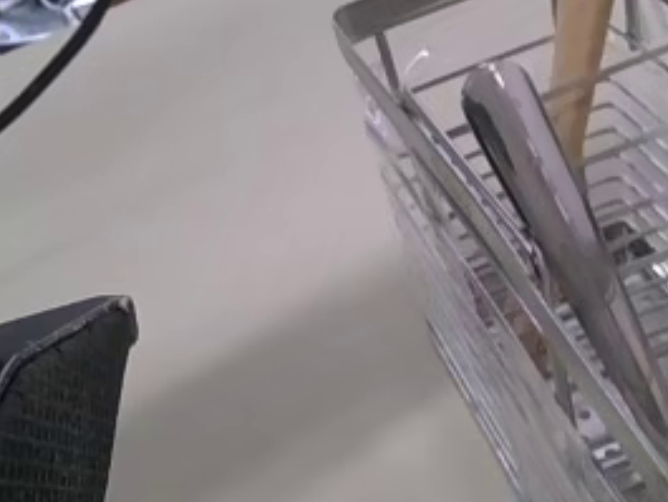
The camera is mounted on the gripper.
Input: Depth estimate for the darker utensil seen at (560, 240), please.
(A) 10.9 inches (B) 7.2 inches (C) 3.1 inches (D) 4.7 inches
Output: B
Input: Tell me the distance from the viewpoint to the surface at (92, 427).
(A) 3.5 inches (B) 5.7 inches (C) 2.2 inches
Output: A
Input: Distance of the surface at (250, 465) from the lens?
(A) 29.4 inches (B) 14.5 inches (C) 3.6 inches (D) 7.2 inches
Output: B
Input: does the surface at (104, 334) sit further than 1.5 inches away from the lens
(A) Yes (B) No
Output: A
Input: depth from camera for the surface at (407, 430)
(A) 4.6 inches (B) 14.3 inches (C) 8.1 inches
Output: B
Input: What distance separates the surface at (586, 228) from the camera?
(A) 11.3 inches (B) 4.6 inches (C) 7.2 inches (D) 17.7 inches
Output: C
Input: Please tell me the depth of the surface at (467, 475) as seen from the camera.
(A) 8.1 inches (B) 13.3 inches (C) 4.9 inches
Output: B
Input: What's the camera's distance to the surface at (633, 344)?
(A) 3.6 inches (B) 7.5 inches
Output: B
